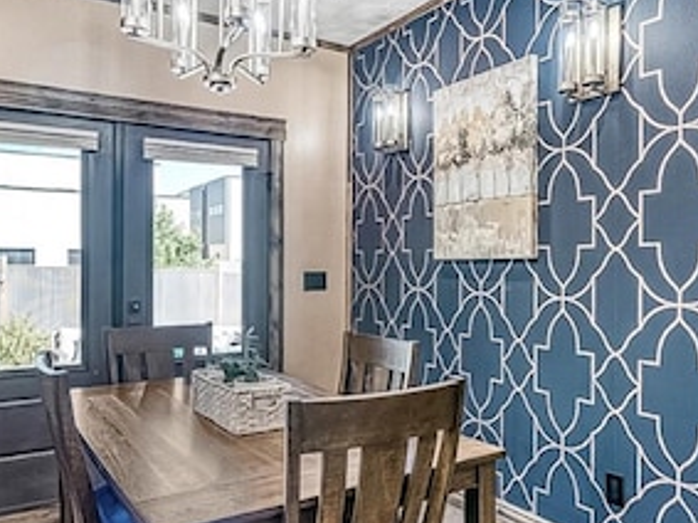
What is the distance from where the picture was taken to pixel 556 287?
302 cm

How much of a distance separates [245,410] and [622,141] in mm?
1813

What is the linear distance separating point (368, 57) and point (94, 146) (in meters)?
1.78

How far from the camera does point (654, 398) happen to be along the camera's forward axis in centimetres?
255

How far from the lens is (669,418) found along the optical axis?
2.49 meters

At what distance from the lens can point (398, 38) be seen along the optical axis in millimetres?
4185

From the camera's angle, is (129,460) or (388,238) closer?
(129,460)

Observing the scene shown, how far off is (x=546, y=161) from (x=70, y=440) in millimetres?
2291

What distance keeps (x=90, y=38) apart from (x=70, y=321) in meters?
1.49

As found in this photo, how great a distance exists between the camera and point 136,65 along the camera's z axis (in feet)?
12.6

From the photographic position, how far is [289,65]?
14.3 ft

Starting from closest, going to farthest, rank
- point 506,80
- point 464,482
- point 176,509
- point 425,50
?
point 176,509 < point 464,482 < point 506,80 < point 425,50

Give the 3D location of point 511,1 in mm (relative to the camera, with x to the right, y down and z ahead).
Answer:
(783, -1226, 3335)

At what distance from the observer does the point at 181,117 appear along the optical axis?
393 centimetres

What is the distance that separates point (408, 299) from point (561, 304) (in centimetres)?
118

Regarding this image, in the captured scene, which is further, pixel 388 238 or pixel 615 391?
pixel 388 238

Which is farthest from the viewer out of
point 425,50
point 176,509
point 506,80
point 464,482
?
point 425,50

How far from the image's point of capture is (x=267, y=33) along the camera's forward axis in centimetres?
236

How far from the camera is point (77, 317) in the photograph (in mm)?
3670

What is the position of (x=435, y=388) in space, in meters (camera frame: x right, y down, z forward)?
(0.19, 0.28, 1.48)

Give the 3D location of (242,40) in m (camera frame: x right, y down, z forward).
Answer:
(-0.56, -1.17, 3.79)

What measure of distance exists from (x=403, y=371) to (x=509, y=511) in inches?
53.7

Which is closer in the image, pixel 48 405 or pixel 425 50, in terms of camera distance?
pixel 48 405
